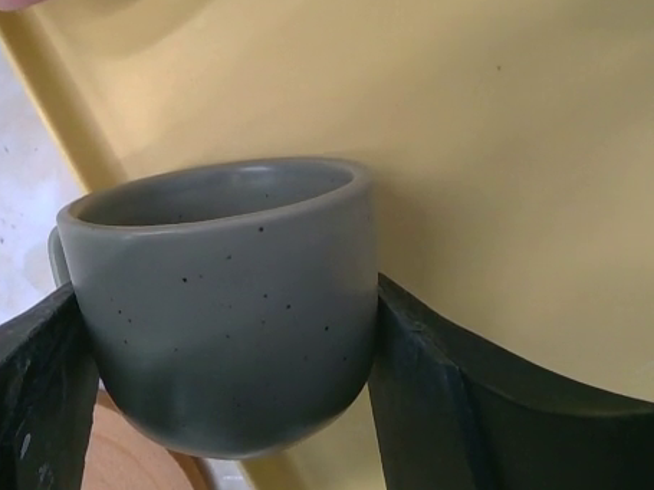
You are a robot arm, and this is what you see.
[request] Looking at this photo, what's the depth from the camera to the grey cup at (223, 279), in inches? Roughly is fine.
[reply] 4 in.
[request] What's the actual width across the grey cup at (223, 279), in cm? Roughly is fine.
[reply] 6 cm.
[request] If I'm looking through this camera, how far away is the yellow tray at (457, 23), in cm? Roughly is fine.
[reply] 14 cm.
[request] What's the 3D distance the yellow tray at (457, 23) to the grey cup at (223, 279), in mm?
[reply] 96 mm.
